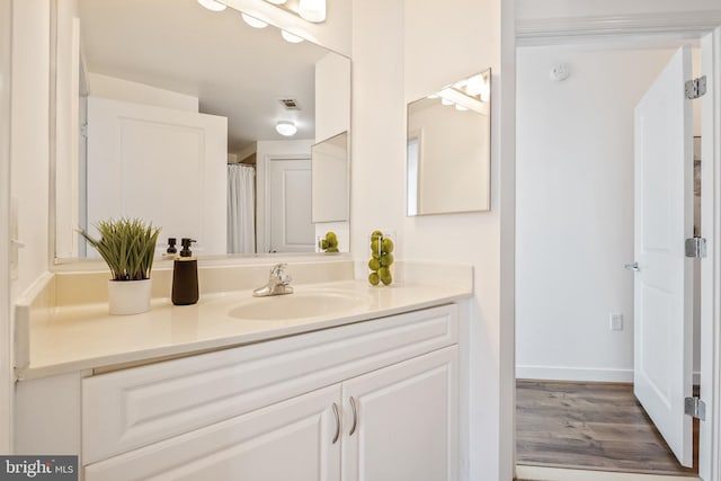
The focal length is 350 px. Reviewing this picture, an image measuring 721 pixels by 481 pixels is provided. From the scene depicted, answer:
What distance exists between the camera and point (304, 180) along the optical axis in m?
1.60

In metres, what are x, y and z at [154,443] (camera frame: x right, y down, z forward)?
(-0.38, 0.38, 0.64)

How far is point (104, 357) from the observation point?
23.2 inches

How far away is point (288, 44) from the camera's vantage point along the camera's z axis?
60.2 inches

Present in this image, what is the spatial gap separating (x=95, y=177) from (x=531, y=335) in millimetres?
2759

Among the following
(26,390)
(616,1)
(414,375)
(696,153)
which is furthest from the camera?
(696,153)

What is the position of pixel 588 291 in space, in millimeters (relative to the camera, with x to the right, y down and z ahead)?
(1669, 371, 2535)

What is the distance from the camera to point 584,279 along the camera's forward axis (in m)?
2.54

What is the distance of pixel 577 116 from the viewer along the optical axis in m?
2.55

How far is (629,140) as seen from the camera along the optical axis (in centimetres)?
249

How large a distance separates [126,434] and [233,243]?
0.83m

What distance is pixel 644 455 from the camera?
170 centimetres

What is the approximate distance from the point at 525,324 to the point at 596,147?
1.40 m

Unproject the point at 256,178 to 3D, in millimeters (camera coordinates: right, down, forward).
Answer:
(-432, -257, 1438)

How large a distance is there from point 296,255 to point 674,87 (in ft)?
6.62

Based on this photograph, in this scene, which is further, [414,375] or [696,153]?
[696,153]

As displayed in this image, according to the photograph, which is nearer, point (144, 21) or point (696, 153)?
point (144, 21)

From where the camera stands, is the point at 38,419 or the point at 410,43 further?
the point at 410,43

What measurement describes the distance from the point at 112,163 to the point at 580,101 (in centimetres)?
292

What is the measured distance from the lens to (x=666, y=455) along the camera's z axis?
1.69m

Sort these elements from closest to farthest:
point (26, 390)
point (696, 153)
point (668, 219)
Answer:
point (26, 390), point (668, 219), point (696, 153)

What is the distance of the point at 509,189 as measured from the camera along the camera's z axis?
4.35 feet

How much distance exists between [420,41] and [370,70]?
278mm
